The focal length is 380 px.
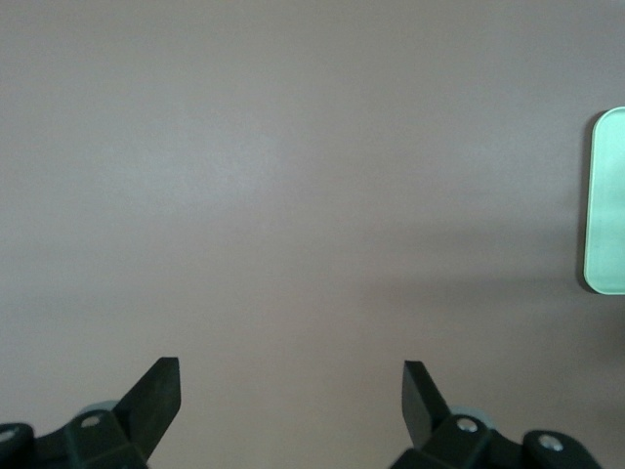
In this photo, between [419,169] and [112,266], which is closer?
[419,169]

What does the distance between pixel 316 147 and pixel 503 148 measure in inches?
10.65

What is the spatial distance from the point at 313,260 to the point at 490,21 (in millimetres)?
424

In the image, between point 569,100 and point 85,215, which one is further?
point 85,215

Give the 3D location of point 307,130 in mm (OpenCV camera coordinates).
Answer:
(-12, -160, 558)

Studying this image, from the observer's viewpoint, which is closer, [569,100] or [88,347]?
[569,100]

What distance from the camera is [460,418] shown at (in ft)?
0.353

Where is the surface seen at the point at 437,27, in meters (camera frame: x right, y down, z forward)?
(0.173, -0.300, 0.534)

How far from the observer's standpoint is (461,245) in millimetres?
562

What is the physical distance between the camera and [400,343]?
0.581m

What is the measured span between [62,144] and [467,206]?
0.625 m

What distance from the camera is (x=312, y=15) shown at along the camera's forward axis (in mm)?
542

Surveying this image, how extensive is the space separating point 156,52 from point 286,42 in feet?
0.640

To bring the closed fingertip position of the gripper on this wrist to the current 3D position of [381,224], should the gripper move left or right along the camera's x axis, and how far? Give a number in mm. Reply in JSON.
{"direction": "right", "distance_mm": 108}

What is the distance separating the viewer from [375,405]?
0.592 m

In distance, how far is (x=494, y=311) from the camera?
56.8 cm

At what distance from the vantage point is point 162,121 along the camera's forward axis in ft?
1.867

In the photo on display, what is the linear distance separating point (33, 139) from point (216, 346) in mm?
430

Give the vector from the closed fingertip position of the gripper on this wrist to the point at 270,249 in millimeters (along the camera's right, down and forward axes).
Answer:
(-58, -46, 415)

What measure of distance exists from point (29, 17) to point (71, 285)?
411 mm

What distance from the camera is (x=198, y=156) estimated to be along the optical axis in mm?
571

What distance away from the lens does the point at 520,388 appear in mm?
576

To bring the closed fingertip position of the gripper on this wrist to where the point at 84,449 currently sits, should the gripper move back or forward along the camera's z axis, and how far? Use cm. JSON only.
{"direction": "back", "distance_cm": 7.3}

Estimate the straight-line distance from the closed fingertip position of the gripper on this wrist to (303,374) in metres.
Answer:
0.456

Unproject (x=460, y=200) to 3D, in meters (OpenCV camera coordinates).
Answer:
(0.213, -0.056, 0.556)
